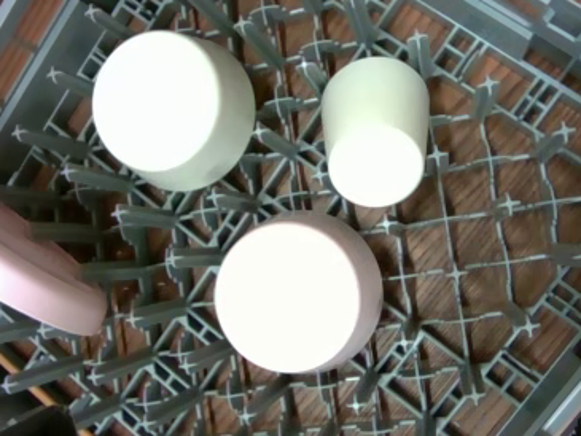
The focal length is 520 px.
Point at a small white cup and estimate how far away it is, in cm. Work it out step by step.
Pixel: (376, 102)
Edges: (323, 132), (427, 132)
Apparent span = 427 - 323 = 104 px
True span ≈ 6.3 cm
Distance = focal length · true span / apparent span = 520 · 6.3 / 104 = 31.5 cm
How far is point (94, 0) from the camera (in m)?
0.43
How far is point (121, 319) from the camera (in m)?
0.46
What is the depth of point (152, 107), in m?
0.36
